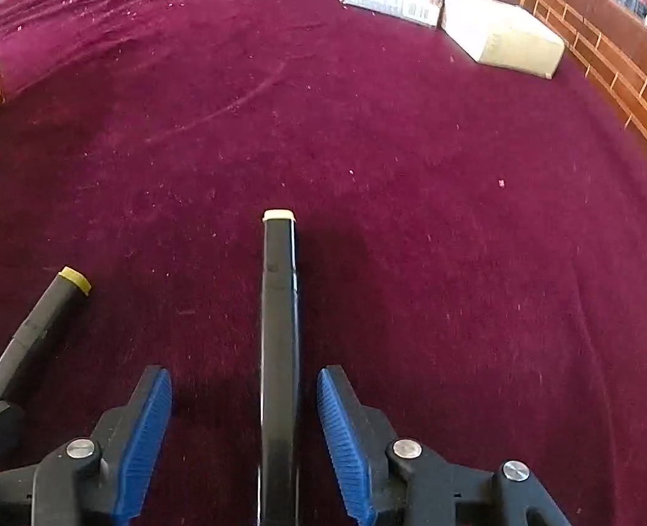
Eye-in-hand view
sensor-to-cream-capped marker seen at (278, 407) distance (cm)	11.4
pixel (132, 284) or the dark red cloth seen at (385, 134) nearer camera	pixel (132, 284)
farther from lens, pixel (409, 376) or pixel (96, 444)	pixel (409, 376)
pixel (168, 281) camera depth (cm)	15.0
pixel (519, 132) camera distance (cm)	23.8
